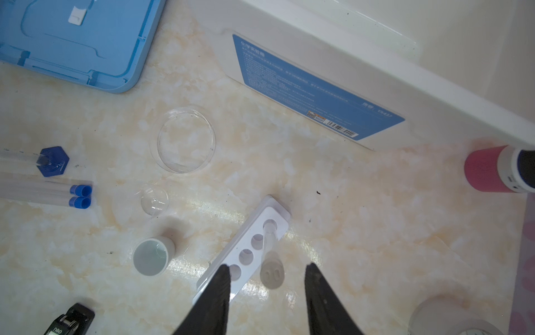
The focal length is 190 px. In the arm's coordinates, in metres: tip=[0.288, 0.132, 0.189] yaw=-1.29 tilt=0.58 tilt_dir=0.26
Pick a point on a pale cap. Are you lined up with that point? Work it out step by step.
Pale cap: pixel (272, 274)
Going straight down, the gripper lands at: (263, 261)
Gap right in the picture ≈ 0.004 m
Gap up in the picture ≈ -0.006 m
Picture right, in the arm's axes = (cos(yaw), sin(yaw)) = (cos(-1.29), sin(-1.29)) = (0.277, -0.961)
Picture up, in the arm's axes = (-sin(yaw), cos(yaw)) = (0.961, 0.277)
Move = gap right * picture right + gap up * picture up = 0.004 * (0.277, -0.961) + (-0.006) * (0.961, 0.277) = (-0.005, -0.006) m
Goal = tip + move = (0.288, 0.132) + (-0.005, -0.006) = (0.283, 0.126) m
Length of the move = sqrt((-0.005)^2 + (-0.006)^2) = 0.008 m
Lined up (within 0.02 m)? 0.008 < 0.02, so yes
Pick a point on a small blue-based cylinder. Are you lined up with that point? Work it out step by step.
Small blue-based cylinder: pixel (52, 160)
Going straight down, the gripper lands at: (263, 261)
Gap right in the picture ≈ -0.301 m
Gap up in the picture ≈ 0.081 m
Picture right, in the arm's axes = (cos(yaw), sin(yaw)) = (cos(-1.29), sin(-1.29)) = (0.277, -0.961)
Picture up, in the arm's axes = (-sin(yaw), cos(yaw)) = (0.961, 0.277)
Move = gap right * picture right + gap up * picture up = -0.301 * (0.277, -0.961) + 0.081 * (0.961, 0.277) = (-0.006, 0.312) m
Goal = tip + move = (0.288, 0.132) + (-0.006, 0.312) = (0.282, 0.444) m
Length of the move = sqrt((-0.006)^2 + 0.312^2) = 0.312 m
Lined up (within 0.02 m)? 0.312 >= 0.02, so no
